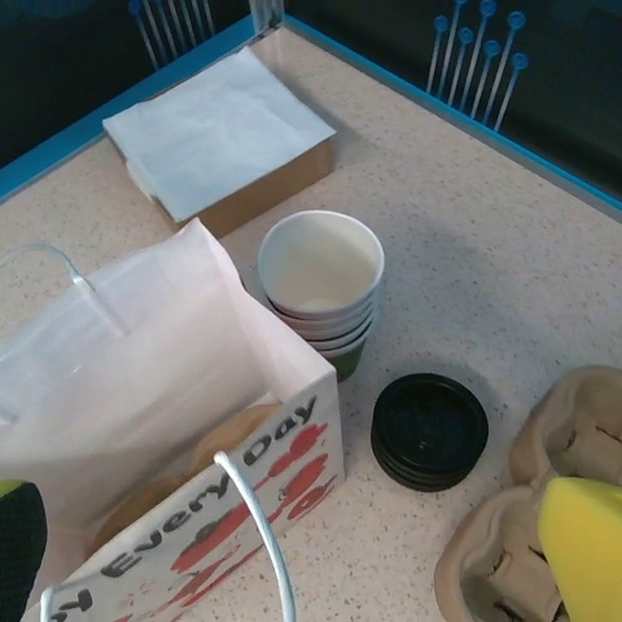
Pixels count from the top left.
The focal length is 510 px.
1. If the black lid were moved to the opposite side of the gripper, would it then be to the left of the gripper from the camera's view?
yes
2. If the goal is to get the black lid nearer the photo's vertical midline, should I tap its right or left side?
right
